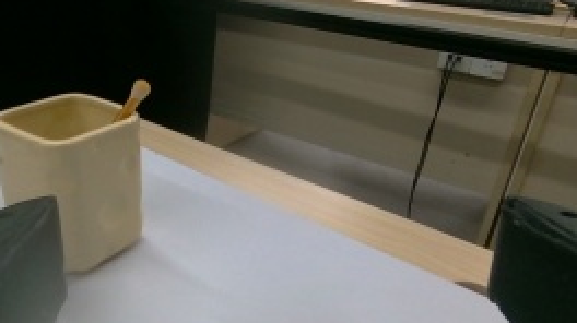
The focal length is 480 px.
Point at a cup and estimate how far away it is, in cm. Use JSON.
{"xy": [66, 151], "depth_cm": 30.0}
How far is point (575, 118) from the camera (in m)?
1.201
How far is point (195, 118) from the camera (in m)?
1.496
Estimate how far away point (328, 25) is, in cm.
111.1
